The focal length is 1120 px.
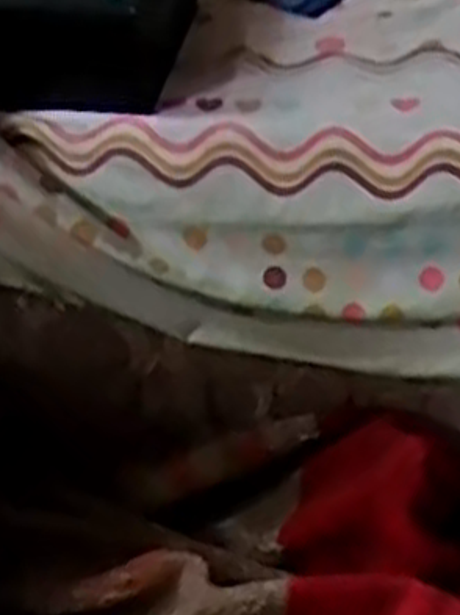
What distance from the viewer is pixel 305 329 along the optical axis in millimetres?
869

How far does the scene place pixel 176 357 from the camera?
916mm

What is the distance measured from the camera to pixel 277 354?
2.933 feet

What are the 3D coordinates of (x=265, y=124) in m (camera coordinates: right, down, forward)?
(0.026, -0.132, 0.831)

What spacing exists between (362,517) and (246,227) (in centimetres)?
23.3

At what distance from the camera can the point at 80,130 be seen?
0.847m

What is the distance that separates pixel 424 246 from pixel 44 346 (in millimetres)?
343

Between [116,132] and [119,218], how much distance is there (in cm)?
6.4

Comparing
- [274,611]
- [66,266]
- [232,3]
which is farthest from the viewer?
[232,3]

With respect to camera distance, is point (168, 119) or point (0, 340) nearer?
point (168, 119)

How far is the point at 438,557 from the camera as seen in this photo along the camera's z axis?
820 mm

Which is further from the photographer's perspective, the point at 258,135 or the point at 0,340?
the point at 0,340

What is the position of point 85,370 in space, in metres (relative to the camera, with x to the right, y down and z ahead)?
(-0.123, 0.054, 0.975)

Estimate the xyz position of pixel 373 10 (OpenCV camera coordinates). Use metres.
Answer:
(0.120, -0.247, 0.956)

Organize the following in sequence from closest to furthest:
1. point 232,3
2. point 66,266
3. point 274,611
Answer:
point 274,611 → point 66,266 → point 232,3

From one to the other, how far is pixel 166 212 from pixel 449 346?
23.8 centimetres

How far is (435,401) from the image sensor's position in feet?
3.029

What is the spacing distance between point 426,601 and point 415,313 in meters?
0.220

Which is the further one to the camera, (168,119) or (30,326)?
(30,326)

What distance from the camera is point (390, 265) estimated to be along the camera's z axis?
0.835 m

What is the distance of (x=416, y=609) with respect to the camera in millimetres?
753

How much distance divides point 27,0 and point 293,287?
0.905 feet

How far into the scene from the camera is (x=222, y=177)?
835 mm
